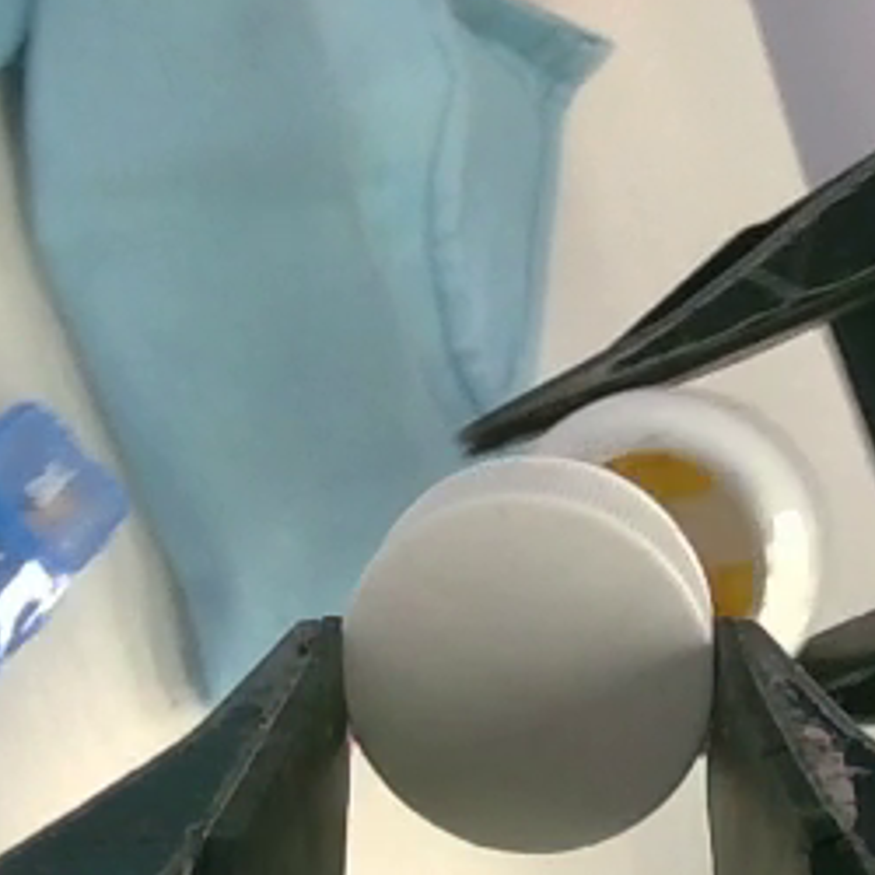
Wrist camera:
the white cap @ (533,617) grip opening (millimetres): 36
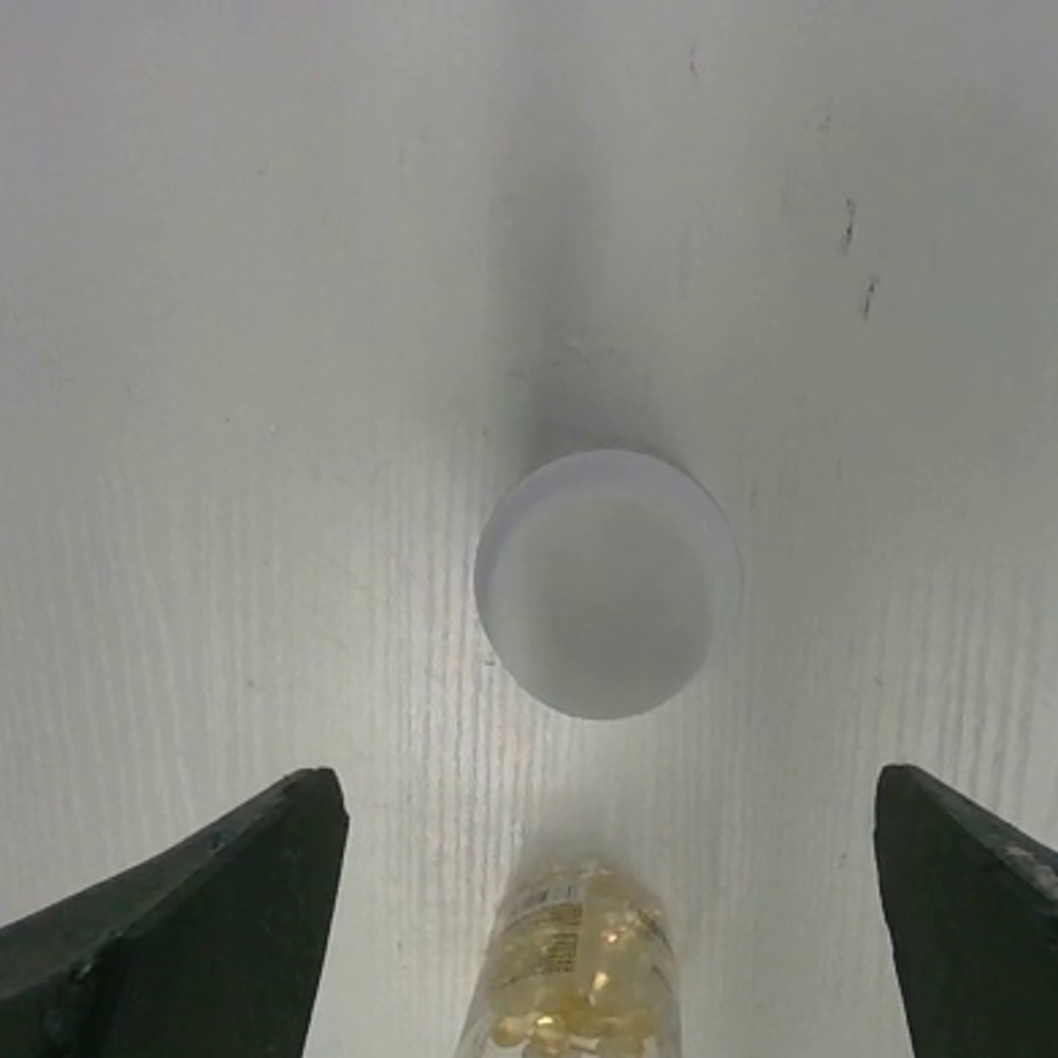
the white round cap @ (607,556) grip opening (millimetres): 46
